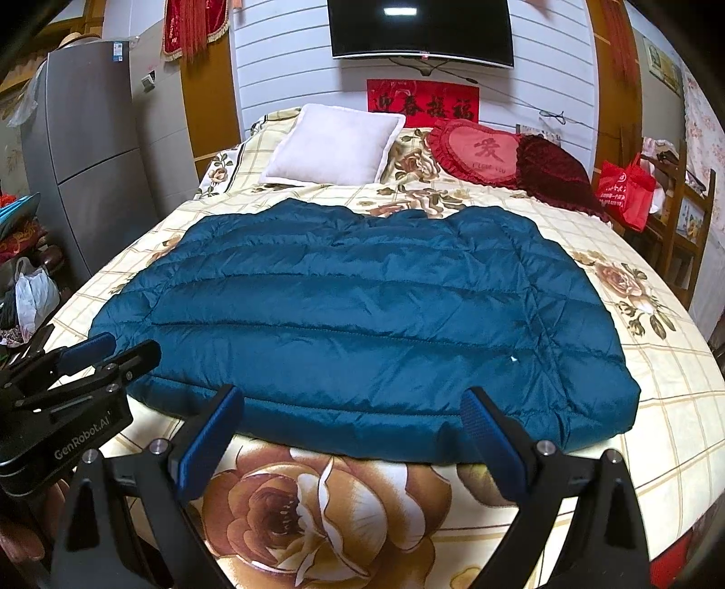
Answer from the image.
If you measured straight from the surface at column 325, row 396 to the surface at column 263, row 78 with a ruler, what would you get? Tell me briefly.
I get 1.42 metres.
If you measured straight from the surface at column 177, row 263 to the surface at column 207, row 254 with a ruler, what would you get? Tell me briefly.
I get 0.05 metres.
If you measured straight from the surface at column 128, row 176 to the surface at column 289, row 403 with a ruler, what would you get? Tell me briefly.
I get 1.51 metres.
